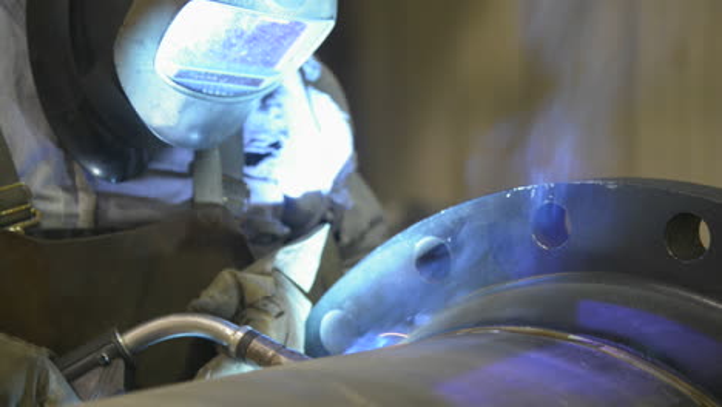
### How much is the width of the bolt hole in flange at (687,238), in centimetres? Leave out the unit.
2.9

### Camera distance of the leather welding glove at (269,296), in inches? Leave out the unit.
37.1

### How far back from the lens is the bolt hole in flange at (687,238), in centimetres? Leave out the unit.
66.9

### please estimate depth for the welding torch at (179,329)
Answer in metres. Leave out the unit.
0.841

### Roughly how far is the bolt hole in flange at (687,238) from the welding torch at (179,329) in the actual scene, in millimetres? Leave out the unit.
381

